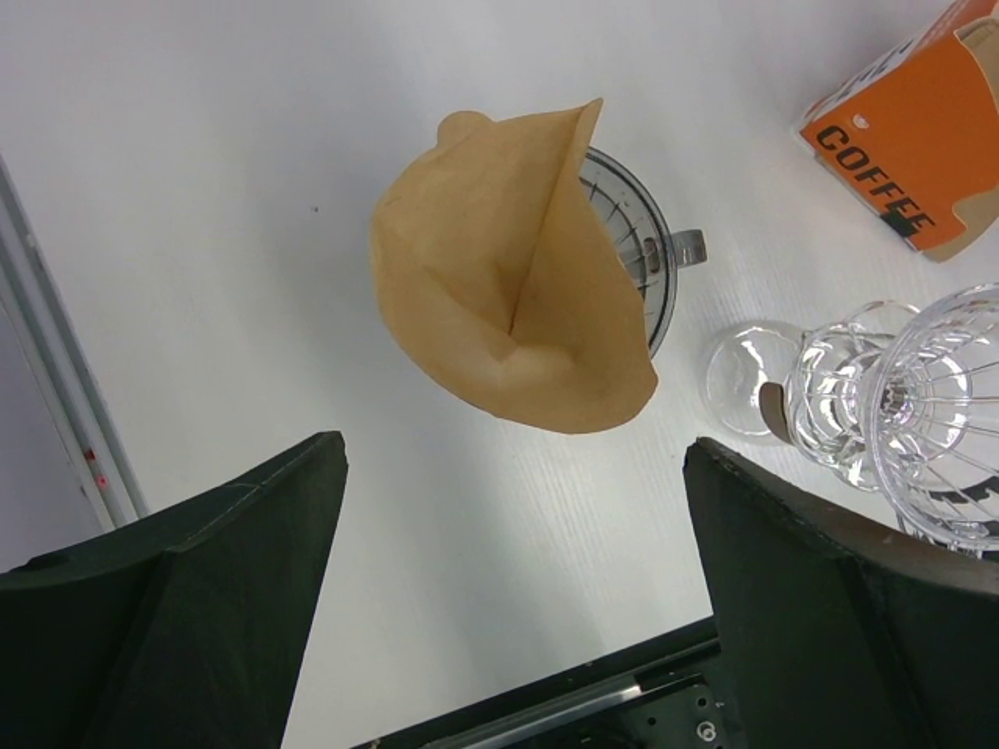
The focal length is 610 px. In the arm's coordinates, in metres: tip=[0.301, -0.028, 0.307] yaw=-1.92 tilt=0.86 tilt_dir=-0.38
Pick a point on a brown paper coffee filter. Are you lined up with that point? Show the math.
Brown paper coffee filter: at (508, 295)
Spot straight below the gripper: (507, 428)
Error right in the picture: about 0.001 m
Error up in the picture: about 0.053 m
Picture right, in the arm's axes = (cos(yaw), sin(yaw)) = (cos(-1.92), sin(-1.92)) = (-0.342, -0.940)
Picture up, in the arm's axes = (-sin(yaw), cos(yaw)) = (0.940, -0.342)
Move = error right * picture right + error up * picture up = 0.001 * (-0.342, -0.940) + 0.053 * (0.940, -0.342) = (0.049, -0.019) m
Goal = tip + move = (0.301, -0.028) + (0.049, -0.019) = (0.350, -0.047) m
Length of the move = sqrt(0.049^2 + (-0.019)^2) = 0.053 m
Lined up (within 0.02 m)? 0.053 >= 0.02, so no
